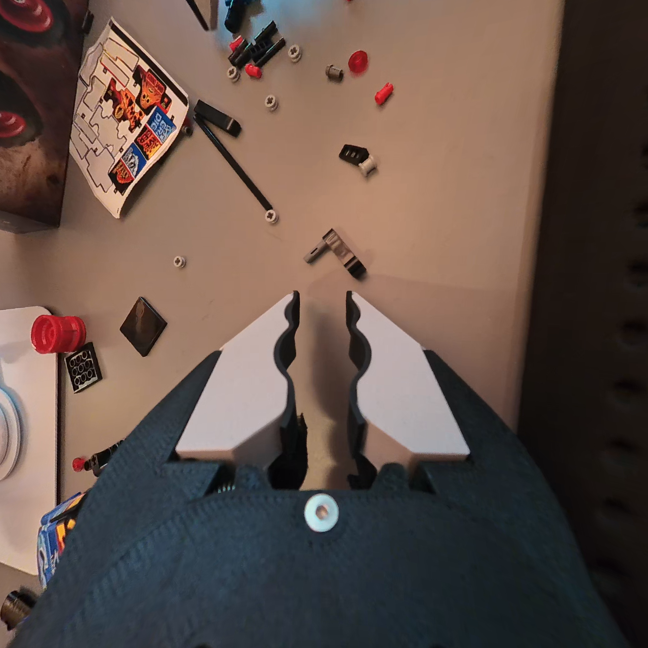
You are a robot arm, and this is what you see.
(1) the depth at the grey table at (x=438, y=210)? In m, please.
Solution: about 0.141 m
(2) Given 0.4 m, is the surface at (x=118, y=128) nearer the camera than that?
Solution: yes
